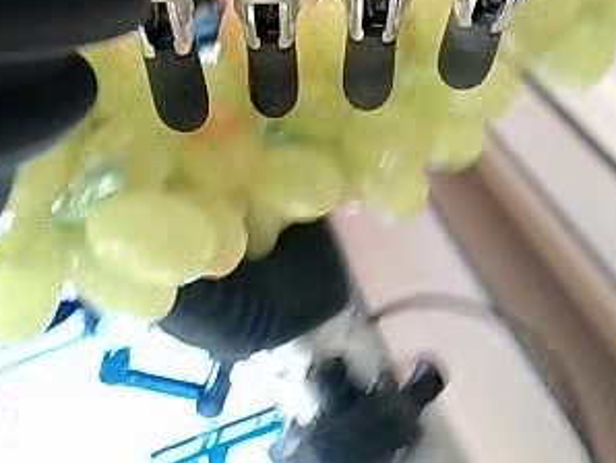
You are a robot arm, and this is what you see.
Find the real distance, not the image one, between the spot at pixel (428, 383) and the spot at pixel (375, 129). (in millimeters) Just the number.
101
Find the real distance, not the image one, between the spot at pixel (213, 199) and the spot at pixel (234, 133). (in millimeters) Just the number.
19
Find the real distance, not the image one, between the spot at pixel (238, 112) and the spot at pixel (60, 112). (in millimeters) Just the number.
114
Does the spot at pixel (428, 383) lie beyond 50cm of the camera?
No.
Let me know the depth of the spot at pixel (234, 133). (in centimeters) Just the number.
17.5
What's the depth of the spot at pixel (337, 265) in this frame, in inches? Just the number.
8.6
